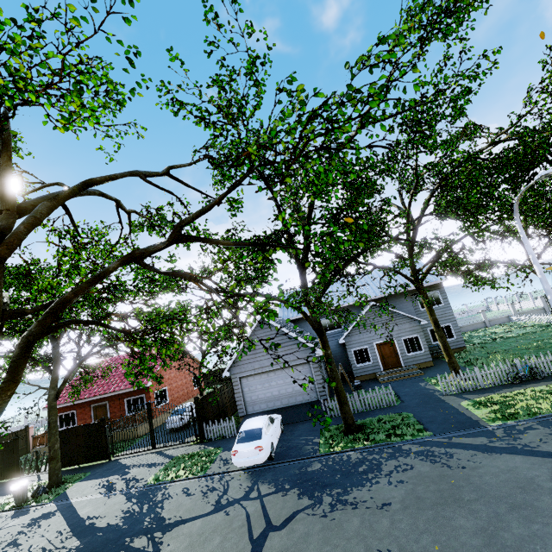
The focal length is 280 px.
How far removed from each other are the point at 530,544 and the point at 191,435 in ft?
58.3

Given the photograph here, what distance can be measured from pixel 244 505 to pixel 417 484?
565 cm

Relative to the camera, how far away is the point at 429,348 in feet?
79.2

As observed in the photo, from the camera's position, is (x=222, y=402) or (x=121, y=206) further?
(x=222, y=402)

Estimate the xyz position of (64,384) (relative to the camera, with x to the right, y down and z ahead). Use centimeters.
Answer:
(-1321, 675, 1722)

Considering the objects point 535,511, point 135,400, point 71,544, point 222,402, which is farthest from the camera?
point 135,400

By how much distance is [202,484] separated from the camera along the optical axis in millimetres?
11750

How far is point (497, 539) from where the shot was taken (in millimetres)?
5930

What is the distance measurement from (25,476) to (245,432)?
56.8 ft

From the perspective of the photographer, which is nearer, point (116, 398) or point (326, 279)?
point (326, 279)

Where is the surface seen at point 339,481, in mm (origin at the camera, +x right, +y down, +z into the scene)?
(2177, 7063, 9477)

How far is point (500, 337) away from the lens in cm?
2562

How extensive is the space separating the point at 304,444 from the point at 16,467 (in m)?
20.5

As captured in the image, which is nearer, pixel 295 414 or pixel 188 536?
pixel 188 536

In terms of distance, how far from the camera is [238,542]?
771cm

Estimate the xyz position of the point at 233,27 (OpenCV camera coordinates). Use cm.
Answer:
(-120, -700, 777)

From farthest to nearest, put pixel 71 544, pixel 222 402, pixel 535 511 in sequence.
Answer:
pixel 222 402 > pixel 71 544 > pixel 535 511

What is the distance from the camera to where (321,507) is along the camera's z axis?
834 centimetres

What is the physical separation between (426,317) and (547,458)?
57.3 feet

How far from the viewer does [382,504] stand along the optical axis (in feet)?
25.8

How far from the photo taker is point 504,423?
10750mm

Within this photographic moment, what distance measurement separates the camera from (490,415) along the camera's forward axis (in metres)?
11.5

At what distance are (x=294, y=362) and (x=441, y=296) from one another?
50.6 ft
